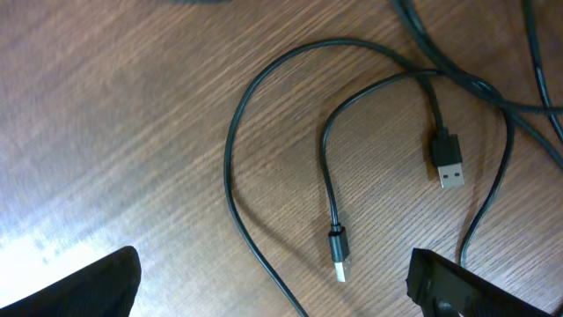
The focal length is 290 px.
Q: What depth does the camera see pixel <98, 252> at?
A: 16.2 cm.
Q: What depth does the camera see pixel <81, 83> at?
A: 15.4 cm.
Q: What depth does the camera see pixel <107, 75> at?
A: 15.5 cm.
